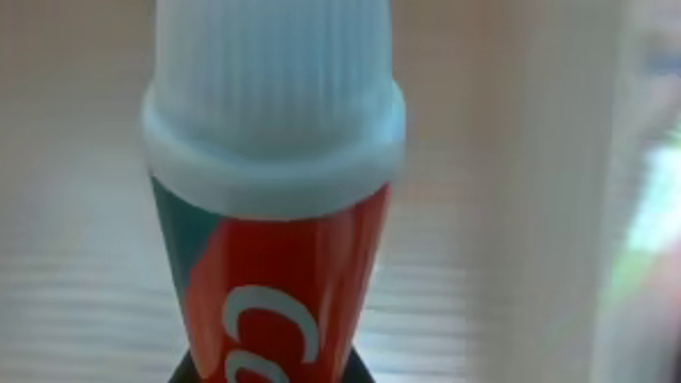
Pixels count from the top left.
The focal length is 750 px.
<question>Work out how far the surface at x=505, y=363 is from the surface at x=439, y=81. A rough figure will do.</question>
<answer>112 millimeters</answer>
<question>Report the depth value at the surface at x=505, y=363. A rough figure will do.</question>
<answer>295 millimeters</answer>
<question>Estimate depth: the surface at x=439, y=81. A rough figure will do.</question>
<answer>256 millimeters</answer>
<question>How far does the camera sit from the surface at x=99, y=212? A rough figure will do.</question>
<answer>250 millimeters</answer>
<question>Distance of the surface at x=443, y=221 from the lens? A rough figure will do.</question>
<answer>272 millimeters</answer>
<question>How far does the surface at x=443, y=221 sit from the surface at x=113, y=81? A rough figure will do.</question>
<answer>125 millimeters</answer>
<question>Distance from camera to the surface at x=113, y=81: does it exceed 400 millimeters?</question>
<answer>No</answer>
